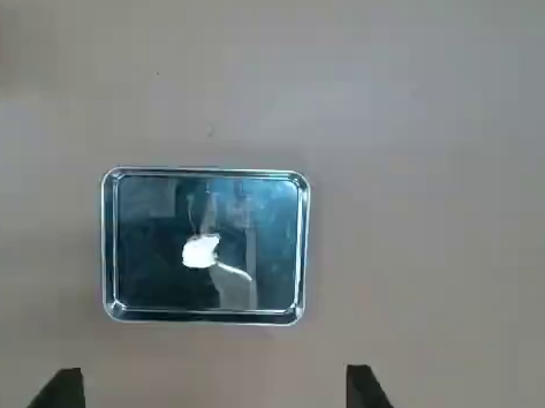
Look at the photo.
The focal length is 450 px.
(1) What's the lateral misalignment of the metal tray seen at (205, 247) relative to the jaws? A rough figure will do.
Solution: Relative to the jaws, the side-to-side position of the metal tray is 4 centimetres left.
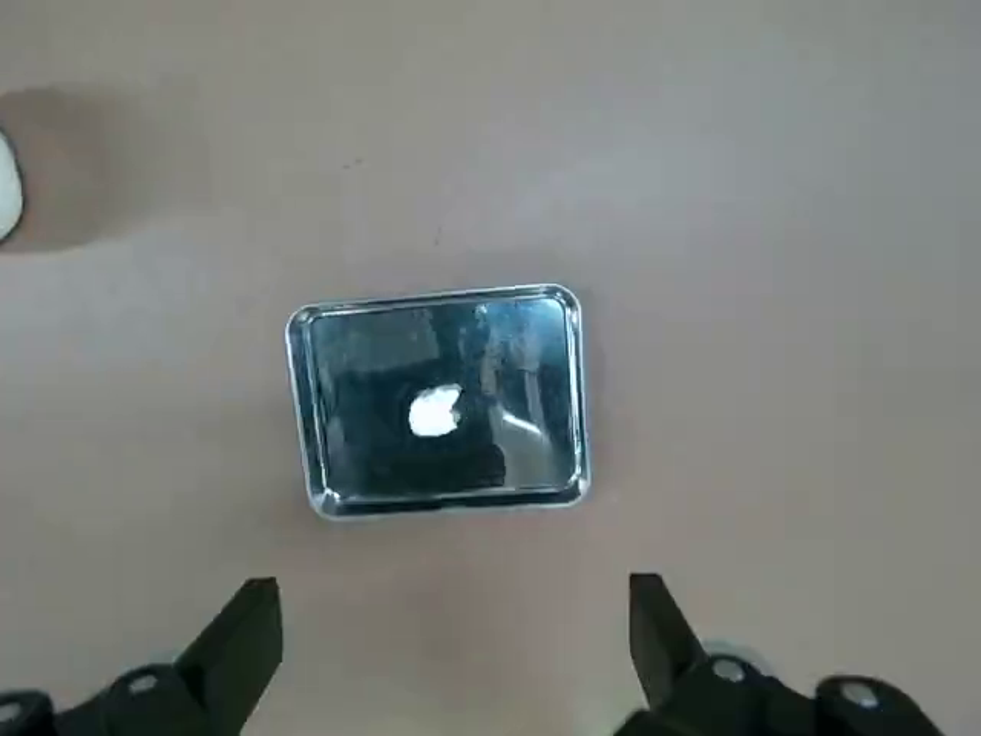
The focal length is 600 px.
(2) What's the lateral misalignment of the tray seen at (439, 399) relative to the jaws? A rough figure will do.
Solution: Relative to the jaws, the side-to-side position of the tray is 4 centimetres left.
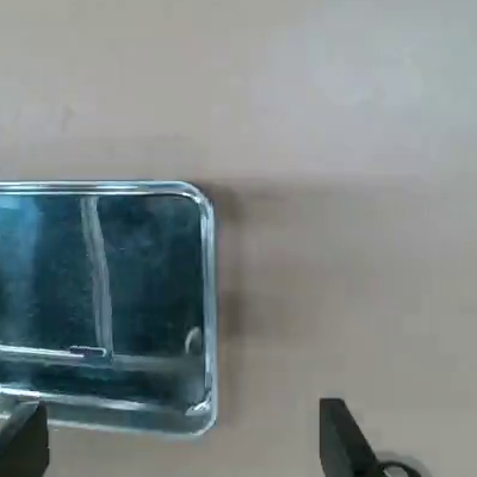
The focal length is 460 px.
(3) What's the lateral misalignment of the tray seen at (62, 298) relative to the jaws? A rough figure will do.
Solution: Relative to the jaws, the side-to-side position of the tray is 12 centimetres left.
